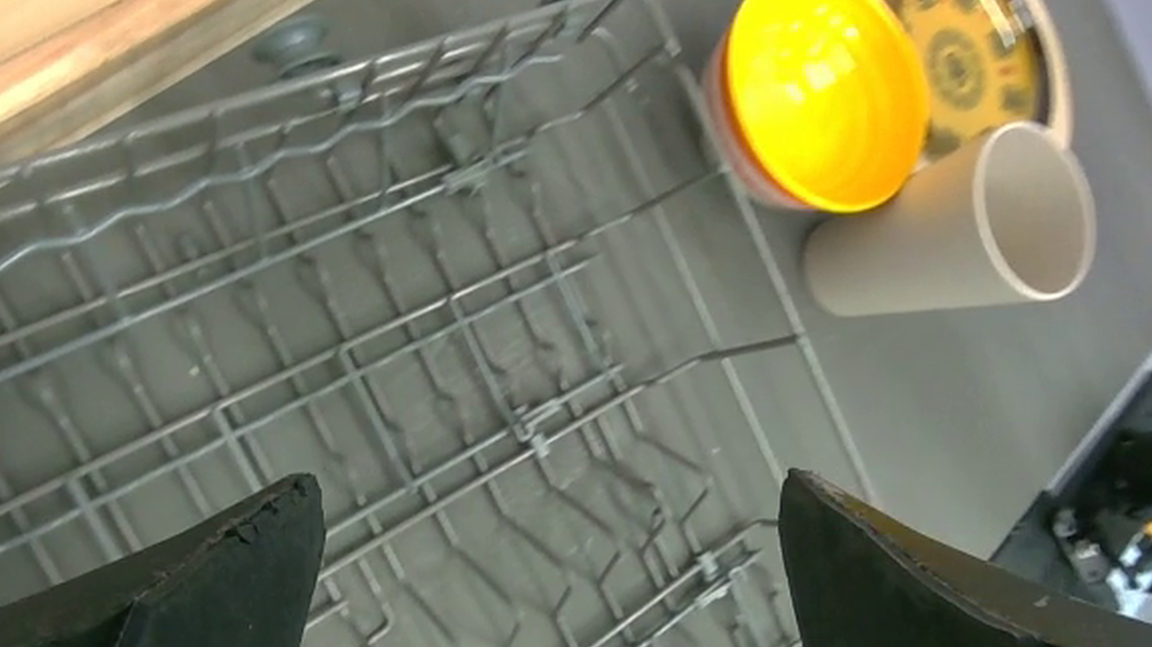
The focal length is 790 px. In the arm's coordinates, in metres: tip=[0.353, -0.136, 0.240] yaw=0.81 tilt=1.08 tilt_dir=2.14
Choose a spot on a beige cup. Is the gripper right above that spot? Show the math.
Beige cup: at (960, 248)
Spot straight below the gripper: (354, 504)
Error right in the image ≈ 0.262 m
Error up in the image ≈ 0.119 m
Image right, in the arm's axes = (cos(yaw), sin(yaw)) = (cos(0.81), sin(0.81)) = (0.689, 0.724)
Image up, in the arm's axes = (-sin(yaw), cos(yaw)) = (-0.724, 0.689)
Move = error right * image right + error up * image up = 0.262 * (0.689, 0.724) + 0.119 * (-0.724, 0.689) = (0.094, 0.272) m
Target = tip + move = (0.353, -0.136) + (0.094, 0.272) = (0.447, 0.136) m
Length of the move = sqrt(0.094^2 + 0.272^2) = 0.288 m
Lined up (within 0.02 m)? 0.288 >= 0.02, so no
